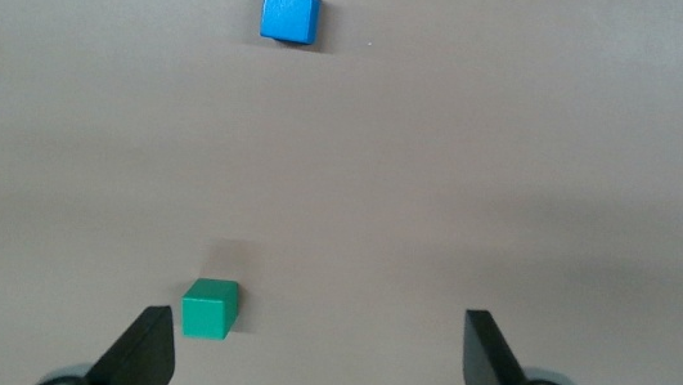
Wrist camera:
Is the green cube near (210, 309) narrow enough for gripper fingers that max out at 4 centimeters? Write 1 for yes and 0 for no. 0
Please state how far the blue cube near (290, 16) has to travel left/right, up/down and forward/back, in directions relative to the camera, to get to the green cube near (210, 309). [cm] left: 9.7, then down: 31.2, then forward: 6.0
